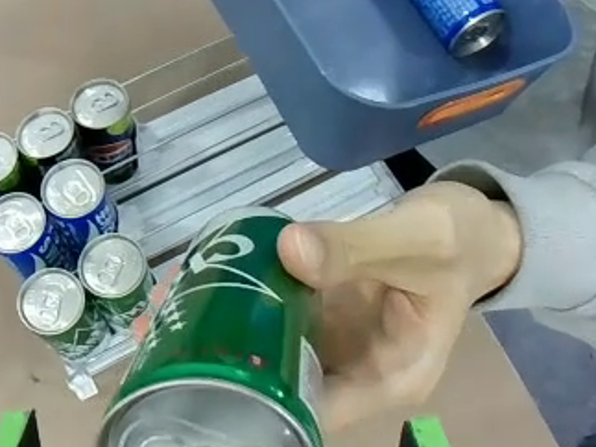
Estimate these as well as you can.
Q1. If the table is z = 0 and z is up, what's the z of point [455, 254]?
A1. It's 37.0 centimeters up.

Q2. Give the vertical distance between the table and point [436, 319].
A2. It's 35.7 centimeters up.

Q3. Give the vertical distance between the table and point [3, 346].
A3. Its height is 0.0 centimeters.

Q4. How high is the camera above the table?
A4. It's 61.1 centimeters up.

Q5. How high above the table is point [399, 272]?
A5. It's 37.4 centimeters up.

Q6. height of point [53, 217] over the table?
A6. It's 13.7 centimeters up.

